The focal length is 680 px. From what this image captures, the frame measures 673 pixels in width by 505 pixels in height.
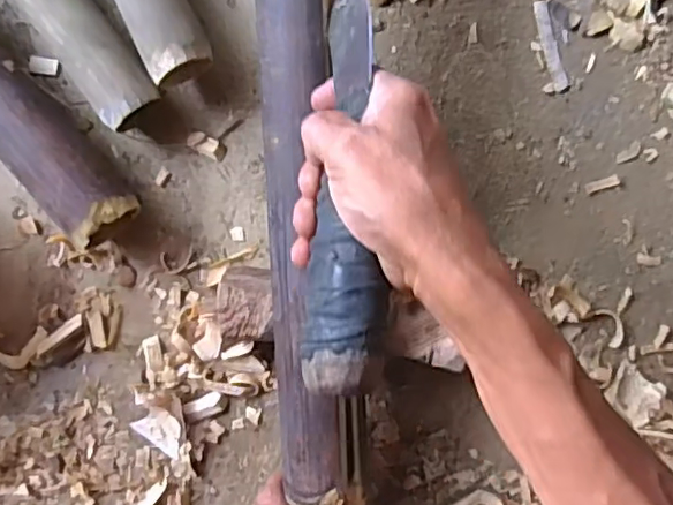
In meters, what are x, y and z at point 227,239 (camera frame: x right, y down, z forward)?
(-0.078, -0.011, 0.481)

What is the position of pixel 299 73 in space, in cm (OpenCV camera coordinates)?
(-2.1, -10.0, 36.6)

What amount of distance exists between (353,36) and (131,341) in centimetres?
28.6

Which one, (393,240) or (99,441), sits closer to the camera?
(393,240)

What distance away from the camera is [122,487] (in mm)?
510

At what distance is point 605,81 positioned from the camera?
43.9 centimetres

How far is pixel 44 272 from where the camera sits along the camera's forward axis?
500 mm

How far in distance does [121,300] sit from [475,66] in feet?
0.99

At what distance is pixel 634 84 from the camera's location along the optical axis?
0.44m

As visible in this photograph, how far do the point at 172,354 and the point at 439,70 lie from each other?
0.27 meters

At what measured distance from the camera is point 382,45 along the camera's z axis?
454mm

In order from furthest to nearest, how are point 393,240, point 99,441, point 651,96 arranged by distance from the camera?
point 99,441 → point 651,96 → point 393,240

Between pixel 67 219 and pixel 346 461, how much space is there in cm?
23.6

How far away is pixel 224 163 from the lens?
475 mm

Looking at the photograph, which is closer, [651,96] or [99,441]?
[651,96]

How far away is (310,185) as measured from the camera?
1.053 feet

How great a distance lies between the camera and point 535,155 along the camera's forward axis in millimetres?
451

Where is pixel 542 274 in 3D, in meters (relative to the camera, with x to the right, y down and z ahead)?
(0.137, 0.013, 0.459)

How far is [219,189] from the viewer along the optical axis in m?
0.48

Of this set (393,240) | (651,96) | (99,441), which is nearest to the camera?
(393,240)

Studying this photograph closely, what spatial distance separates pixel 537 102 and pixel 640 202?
93mm

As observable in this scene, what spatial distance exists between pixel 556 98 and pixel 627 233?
0.10 meters
